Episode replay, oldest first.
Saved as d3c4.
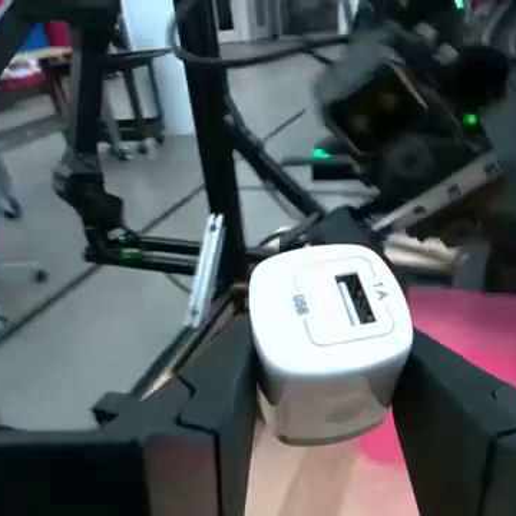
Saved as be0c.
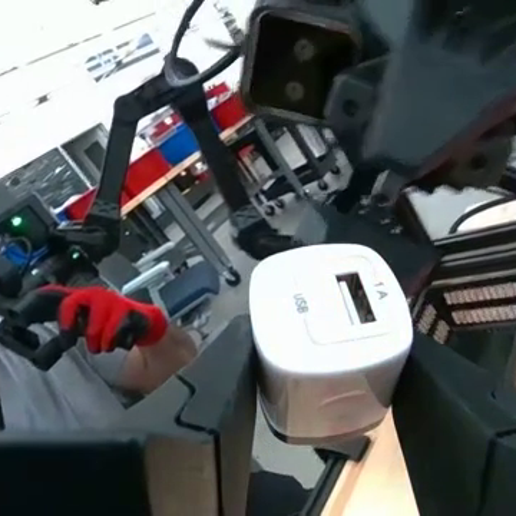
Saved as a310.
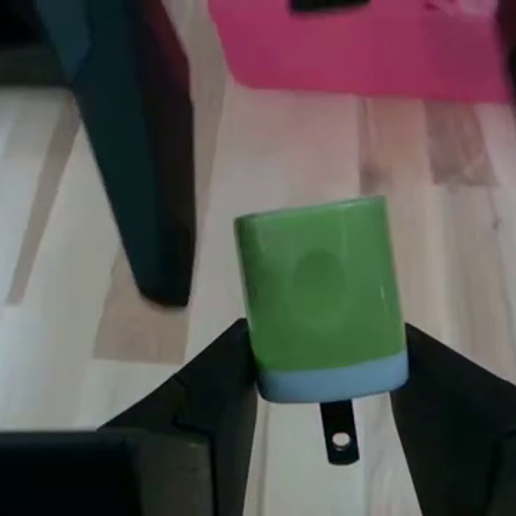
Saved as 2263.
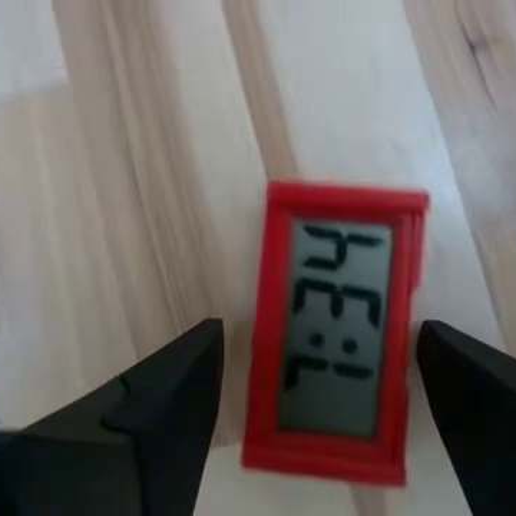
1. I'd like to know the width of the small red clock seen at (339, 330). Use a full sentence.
Width-wise, the small red clock seen at (339, 330) comes in at 33 mm.
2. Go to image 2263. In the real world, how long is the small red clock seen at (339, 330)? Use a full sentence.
In real life, the small red clock seen at (339, 330) is about 61 mm long.
